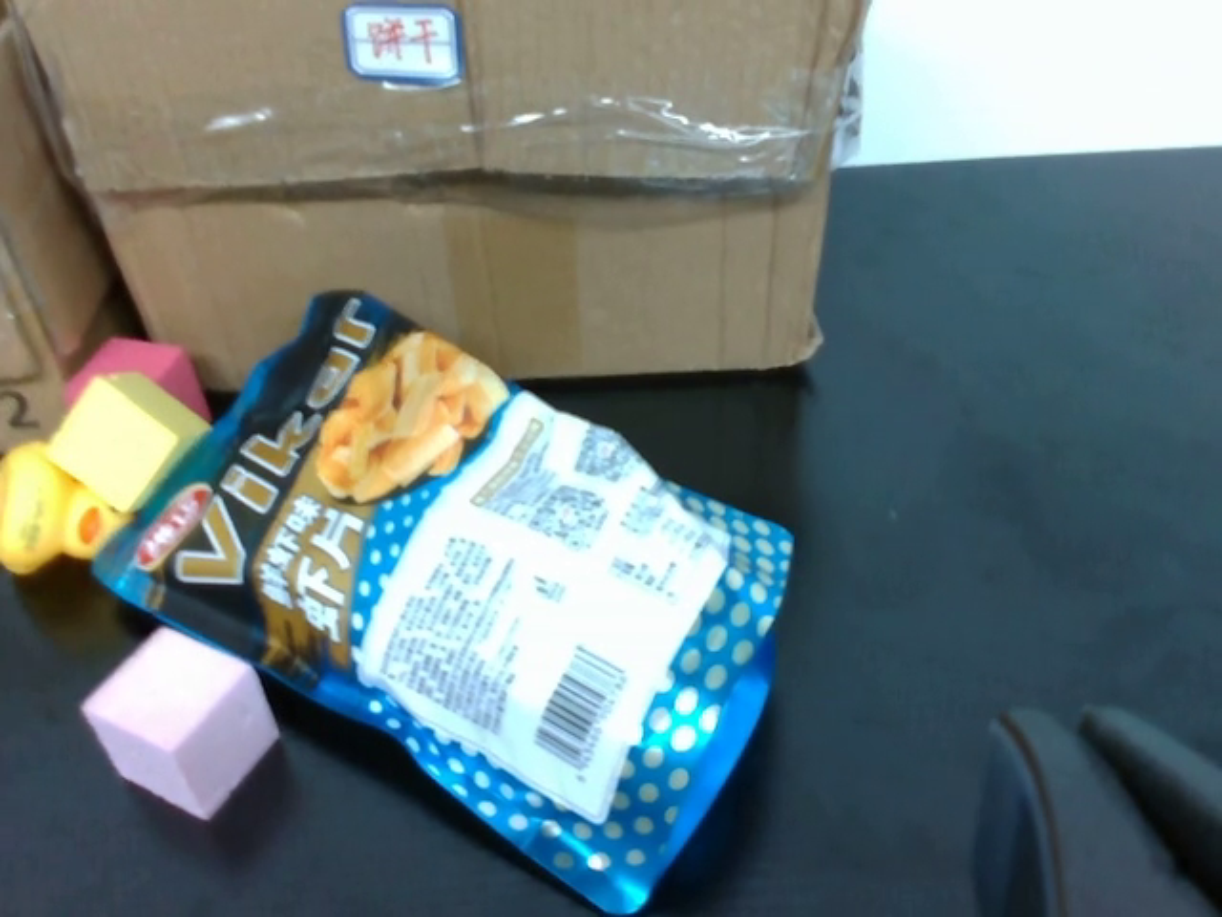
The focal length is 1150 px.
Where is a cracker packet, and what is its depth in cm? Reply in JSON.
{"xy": [430, 549], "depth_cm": 34.0}
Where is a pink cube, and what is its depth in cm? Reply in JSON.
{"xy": [180, 717], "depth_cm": 34.2}
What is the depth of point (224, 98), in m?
0.429
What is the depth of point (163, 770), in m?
0.346
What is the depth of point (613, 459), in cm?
34.0
